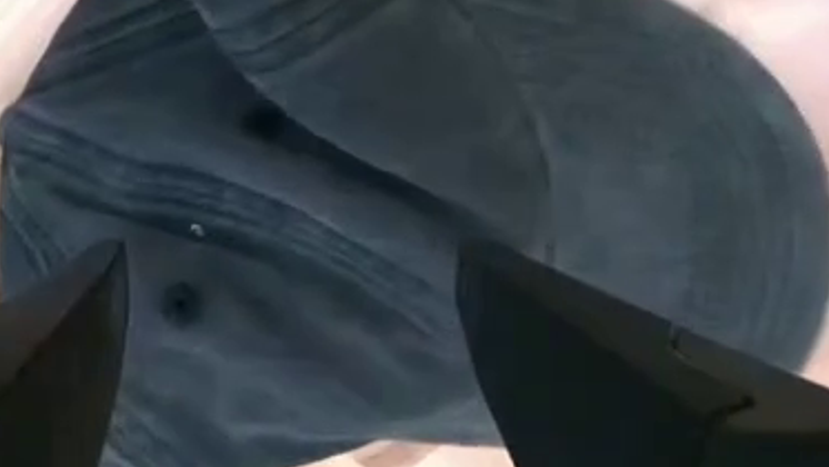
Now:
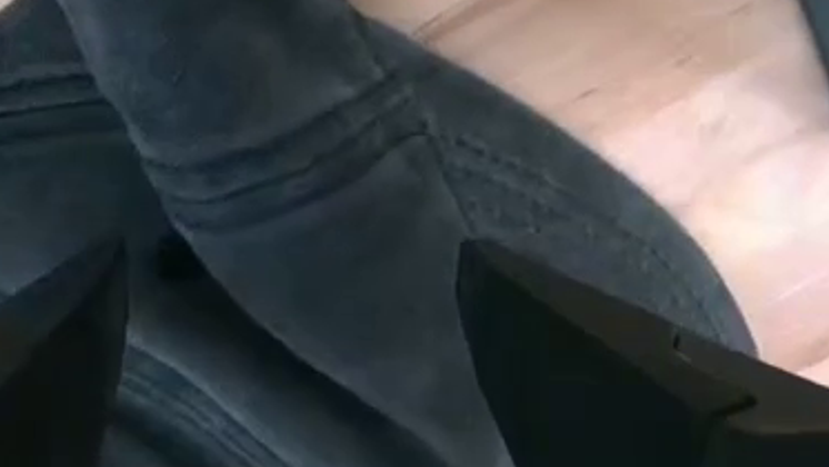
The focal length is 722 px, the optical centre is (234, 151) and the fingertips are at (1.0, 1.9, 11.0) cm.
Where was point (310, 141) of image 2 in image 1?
out of view
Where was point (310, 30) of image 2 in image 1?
out of view
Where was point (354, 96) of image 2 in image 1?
out of view
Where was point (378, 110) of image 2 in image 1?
out of view
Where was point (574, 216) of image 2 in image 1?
[594, 30]
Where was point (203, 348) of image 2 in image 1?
[297, 178]
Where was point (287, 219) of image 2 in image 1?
[323, 51]
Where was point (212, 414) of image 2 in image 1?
[310, 228]
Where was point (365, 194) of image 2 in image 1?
[386, 26]
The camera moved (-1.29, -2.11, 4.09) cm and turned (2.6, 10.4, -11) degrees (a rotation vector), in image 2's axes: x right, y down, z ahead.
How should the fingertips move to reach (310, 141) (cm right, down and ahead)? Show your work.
Same point in image 1: out of view, so can't triangulate
Depth by eye ≈ 11.9 cm
Right of the camera = (x − centre x) × depth ÷ focal length = (310 − 234) × 11.9 ÷ 722 = 1.3 cm
Down from the camera = (y − centre y) × depth ÷ focal length = (141 − 151) × 11.9 ÷ 722 = -0.2 cm
Offset = (right, down, depth) − fingertips = (1.3, -0.2, 11.9) − (1.0, 1.9, 11.0) = (0.3, -2.1, 0.9) cm
Would the fingertips close on that exact spot? no
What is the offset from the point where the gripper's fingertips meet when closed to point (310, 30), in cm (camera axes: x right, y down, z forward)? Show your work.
Same point in image 1: out of view, so can't triangulate
Depth by eye ≈ 11.8 cm
Right of the camera = (x − centre x) × depth ÷ focal length = (310 − 234) × 11.8 ÷ 722 = 1.2 cm
Down from the camera = (y − centre y) × depth ÷ focal length = (30 − 151) × 11.8 ÷ 722 = -2.0 cm
Offset = (right, down, depth) − fingertips = (1.2, -2.0, 11.8) − (1.0, 1.9, 11.0) = (0.2, -3.9, 0.8) cm
Would the fingertips close on that exact spot? no
